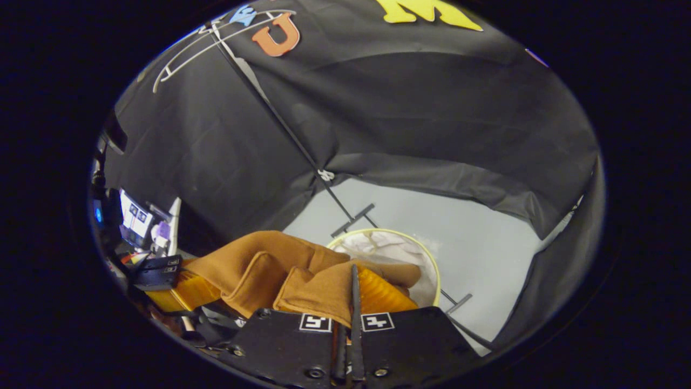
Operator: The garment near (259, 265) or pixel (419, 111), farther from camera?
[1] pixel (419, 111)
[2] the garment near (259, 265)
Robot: 1
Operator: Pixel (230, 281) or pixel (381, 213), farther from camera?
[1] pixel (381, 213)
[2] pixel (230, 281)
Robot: 1
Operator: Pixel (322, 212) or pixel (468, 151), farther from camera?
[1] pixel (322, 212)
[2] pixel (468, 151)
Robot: 1
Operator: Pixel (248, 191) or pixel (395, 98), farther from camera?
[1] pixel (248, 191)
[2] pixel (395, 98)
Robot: 1
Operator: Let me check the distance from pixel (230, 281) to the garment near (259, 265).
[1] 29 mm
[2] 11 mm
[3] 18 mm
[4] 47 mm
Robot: 1
